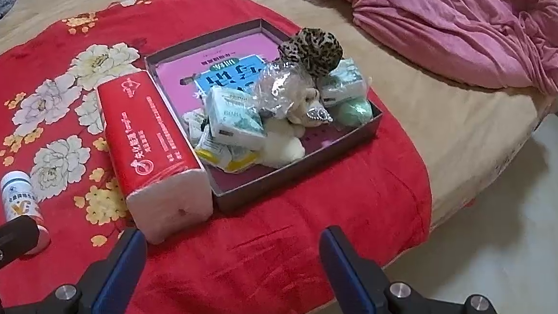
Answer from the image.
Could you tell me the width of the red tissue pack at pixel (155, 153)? 7.1 cm
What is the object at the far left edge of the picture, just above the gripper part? A small white bottle
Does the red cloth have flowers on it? Yes, it does.
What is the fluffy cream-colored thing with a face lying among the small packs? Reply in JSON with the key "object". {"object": "stuffed toy animal"}
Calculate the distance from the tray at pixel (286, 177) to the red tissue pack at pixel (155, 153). 13.7 cm
